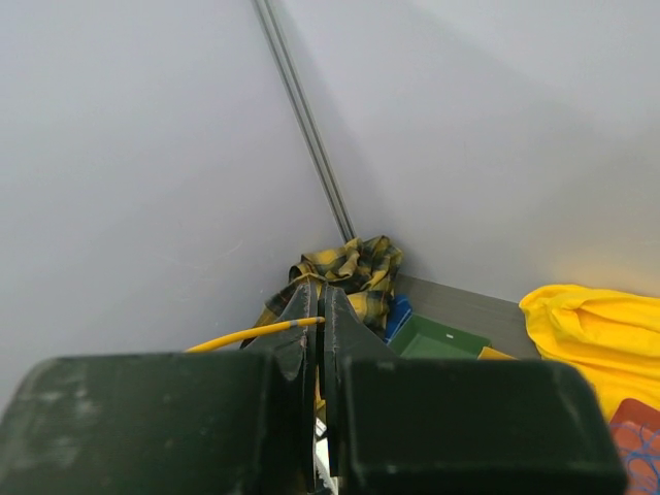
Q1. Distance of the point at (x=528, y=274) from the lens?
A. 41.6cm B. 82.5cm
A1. B. 82.5cm

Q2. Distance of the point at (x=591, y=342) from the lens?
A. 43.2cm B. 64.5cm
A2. B. 64.5cm

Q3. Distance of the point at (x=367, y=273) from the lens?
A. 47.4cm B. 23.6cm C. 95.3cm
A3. C. 95.3cm

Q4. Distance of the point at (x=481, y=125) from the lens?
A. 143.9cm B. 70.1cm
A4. B. 70.1cm

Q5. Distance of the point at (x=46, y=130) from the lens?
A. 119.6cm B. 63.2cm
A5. B. 63.2cm

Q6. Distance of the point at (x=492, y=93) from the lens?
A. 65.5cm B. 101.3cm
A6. A. 65.5cm

